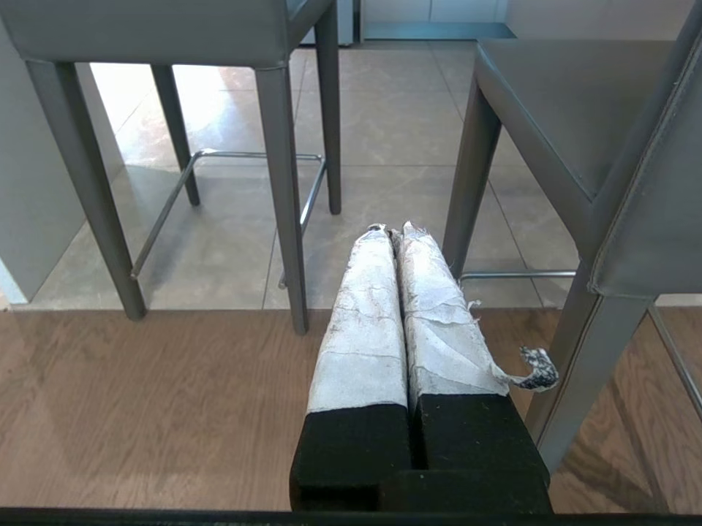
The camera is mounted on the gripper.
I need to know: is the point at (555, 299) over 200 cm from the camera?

No

